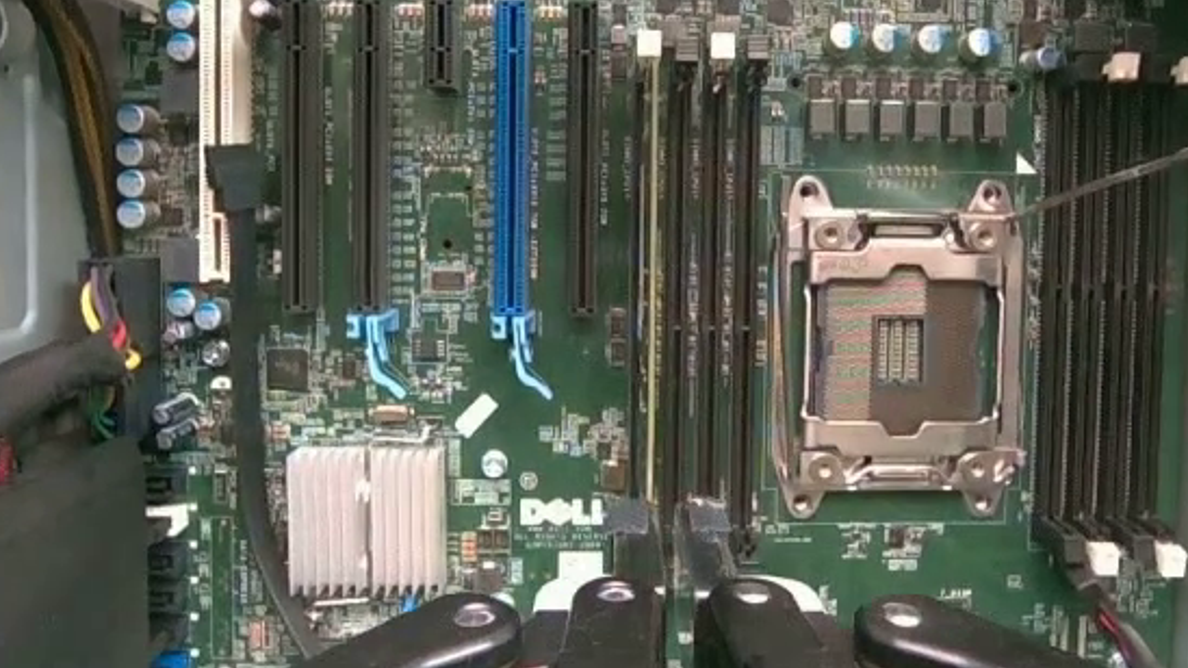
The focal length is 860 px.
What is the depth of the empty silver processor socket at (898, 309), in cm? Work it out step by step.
True span ≈ 8.3 cm
Edge pixels: (896, 488), (900, 210)
Span in the image = √((900 - 896)² + (488 - 210)²) = 278 px
Distance = focal length × true span / span in the image = 860 × 8.3 / 278 = 25.7 cm
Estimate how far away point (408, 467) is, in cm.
24.6
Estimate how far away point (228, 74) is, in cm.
23.5
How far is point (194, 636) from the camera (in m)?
0.255
